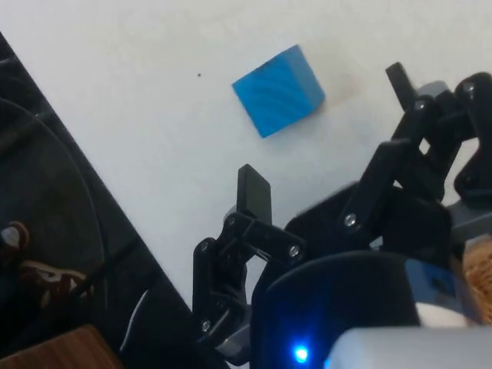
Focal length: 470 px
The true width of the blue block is 6.4 centimetres.
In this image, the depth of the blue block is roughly 35.2 centimetres.
